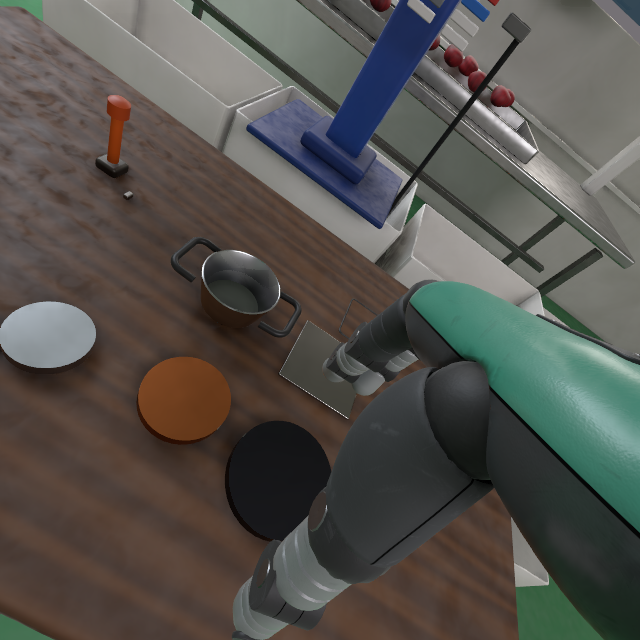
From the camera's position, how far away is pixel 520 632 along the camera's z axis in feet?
4.572

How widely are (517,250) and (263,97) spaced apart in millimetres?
1909

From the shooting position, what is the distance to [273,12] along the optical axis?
281.9 centimetres

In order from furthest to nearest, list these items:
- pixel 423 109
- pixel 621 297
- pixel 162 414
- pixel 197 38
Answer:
pixel 621 297 → pixel 423 109 → pixel 197 38 → pixel 162 414

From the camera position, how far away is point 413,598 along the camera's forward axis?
1.386ft

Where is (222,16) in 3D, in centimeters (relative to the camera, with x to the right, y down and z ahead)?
(-55.9, -174.1, 208.9)

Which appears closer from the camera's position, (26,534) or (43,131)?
(26,534)

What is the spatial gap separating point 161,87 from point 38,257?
90.3 centimetres

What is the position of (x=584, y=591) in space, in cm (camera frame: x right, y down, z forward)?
(4.5, 4.6, 6.2)

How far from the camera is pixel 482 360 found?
0.306 ft

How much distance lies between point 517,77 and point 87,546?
340.7cm

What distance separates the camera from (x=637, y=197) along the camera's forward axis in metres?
2.831

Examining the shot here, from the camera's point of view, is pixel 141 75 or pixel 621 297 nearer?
pixel 141 75

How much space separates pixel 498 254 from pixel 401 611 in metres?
3.568

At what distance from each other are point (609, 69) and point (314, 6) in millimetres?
2148

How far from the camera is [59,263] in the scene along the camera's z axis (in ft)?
1.432

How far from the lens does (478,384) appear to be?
89 mm

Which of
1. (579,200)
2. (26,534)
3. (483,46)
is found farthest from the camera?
(483,46)

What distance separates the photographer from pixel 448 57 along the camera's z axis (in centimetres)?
192.7

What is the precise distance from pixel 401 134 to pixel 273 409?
3.187m

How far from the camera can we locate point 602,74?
2.461 m

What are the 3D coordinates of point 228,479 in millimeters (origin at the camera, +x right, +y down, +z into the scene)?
(-96, 168, 383)
